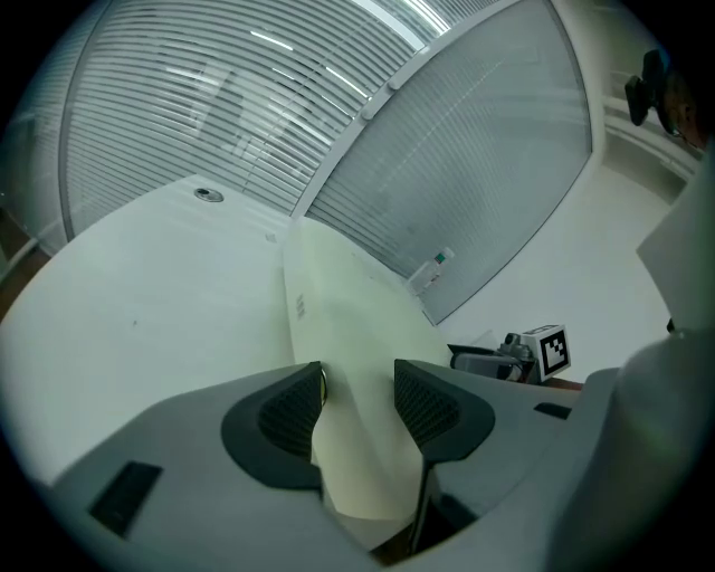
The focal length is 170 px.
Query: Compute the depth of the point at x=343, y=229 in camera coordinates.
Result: around 20.8 inches
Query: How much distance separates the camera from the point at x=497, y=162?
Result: around 17.5 inches
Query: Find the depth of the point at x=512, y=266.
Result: around 33.5 inches
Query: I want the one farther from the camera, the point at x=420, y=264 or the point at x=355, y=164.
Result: the point at x=420, y=264
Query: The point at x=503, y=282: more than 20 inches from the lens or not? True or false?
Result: true
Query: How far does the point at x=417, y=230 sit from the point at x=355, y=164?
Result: around 12.5 inches
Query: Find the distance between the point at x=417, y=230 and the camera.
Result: around 23.2 inches
